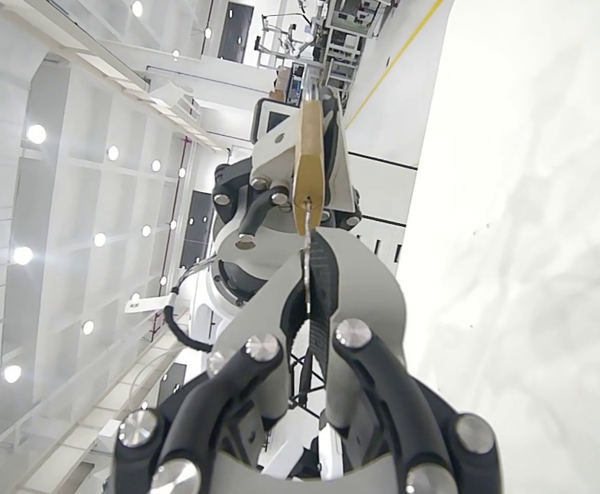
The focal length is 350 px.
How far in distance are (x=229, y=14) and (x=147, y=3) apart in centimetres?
184.0

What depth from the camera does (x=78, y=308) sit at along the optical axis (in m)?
4.531

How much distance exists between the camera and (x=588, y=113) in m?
0.235

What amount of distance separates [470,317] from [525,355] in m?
0.083

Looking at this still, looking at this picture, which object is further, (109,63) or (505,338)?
(109,63)

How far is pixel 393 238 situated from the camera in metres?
2.325

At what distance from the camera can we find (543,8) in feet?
0.978

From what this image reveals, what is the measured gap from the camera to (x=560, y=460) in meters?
0.209

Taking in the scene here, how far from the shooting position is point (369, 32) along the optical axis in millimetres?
5129

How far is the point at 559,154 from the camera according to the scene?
0.849 feet

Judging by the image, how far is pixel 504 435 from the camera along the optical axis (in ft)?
0.868

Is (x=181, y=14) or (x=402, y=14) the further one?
(x=181, y=14)

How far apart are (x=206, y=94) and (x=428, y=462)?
5.829 metres

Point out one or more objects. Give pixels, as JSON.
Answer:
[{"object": "wooden handle brush", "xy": [309, 168]}, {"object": "key", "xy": [307, 271]}]

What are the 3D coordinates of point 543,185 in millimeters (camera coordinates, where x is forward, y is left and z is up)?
(270, -193, 48)

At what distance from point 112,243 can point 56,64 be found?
8.227ft

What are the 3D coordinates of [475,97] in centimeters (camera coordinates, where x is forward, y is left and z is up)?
(40.0, -20.5, 17.4)

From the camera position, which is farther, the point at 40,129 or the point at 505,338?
the point at 40,129
